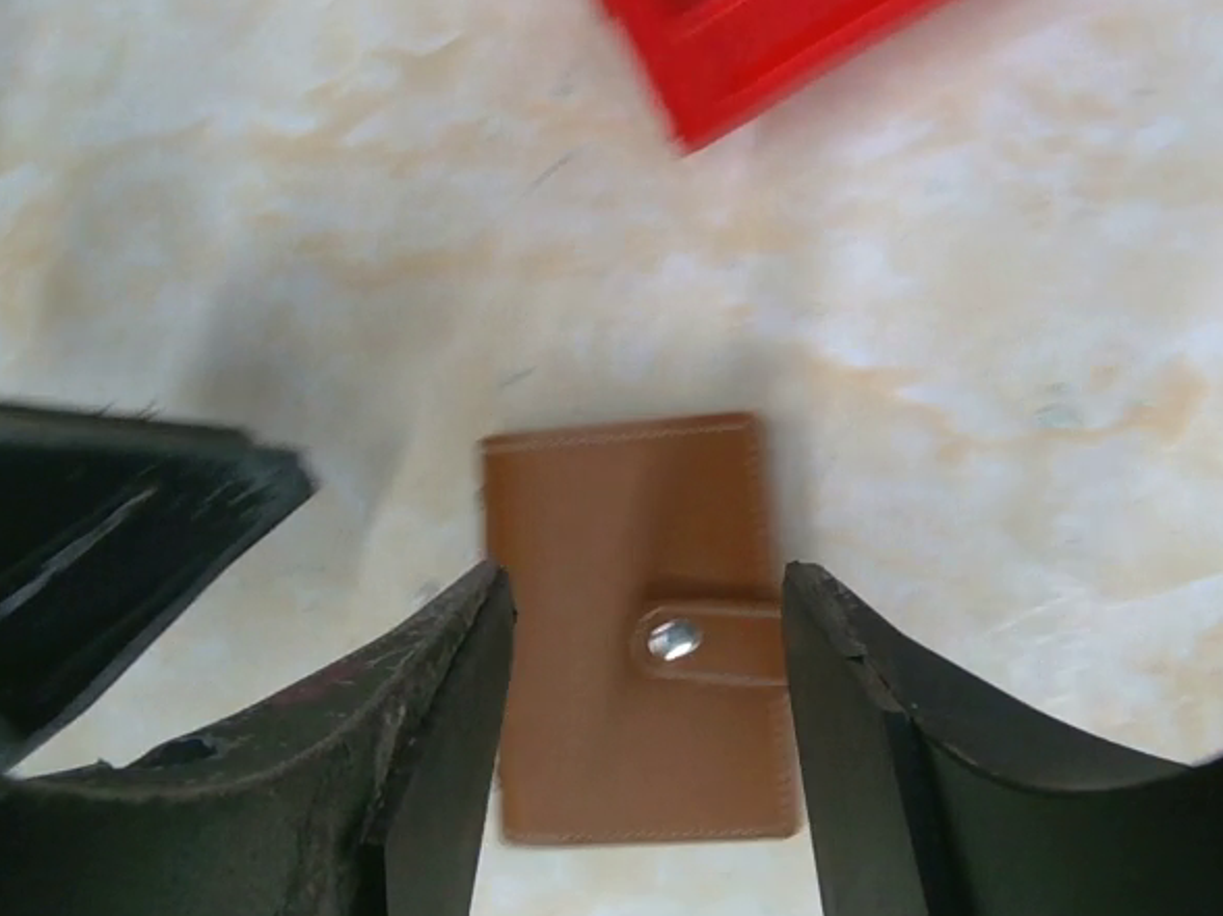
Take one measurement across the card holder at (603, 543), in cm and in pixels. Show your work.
True size ~ 10.5 cm
Opposite edges: (628, 423), (652, 842)
Apparent size = sqrt((652 - 628)**2 + (842 - 423)**2) = 420 px
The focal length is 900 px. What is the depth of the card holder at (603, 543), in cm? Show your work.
Distance = focal length * true size / apparent size = 900 * 10.5 / 420 = 22.5 cm
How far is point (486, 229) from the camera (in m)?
0.24
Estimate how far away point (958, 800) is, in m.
0.06
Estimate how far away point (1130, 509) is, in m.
0.22
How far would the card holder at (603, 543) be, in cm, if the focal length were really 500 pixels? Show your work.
Distance = focal length * true size / apparent size = 500 * 10.5 / 420 = 12.5 cm
